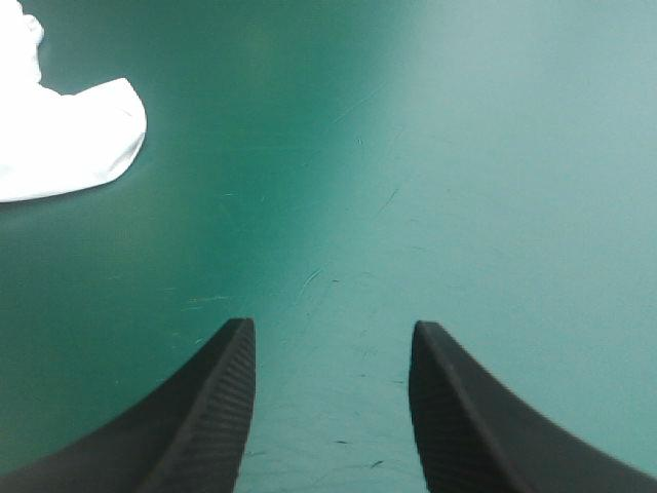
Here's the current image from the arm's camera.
Question: Depth reading at the white cloth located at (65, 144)?
Answer: About 341 millimetres

Question: The white cloth: left or right of the hand?
Answer: Left

